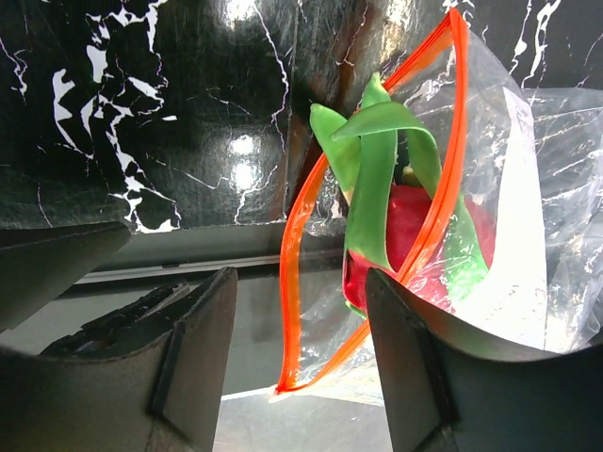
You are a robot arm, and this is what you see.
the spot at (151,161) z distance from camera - 18.4 cm
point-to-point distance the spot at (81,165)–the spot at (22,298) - 6.6 cm
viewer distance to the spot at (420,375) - 8.3 cm
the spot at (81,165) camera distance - 17.6 cm
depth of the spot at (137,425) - 6.4 cm
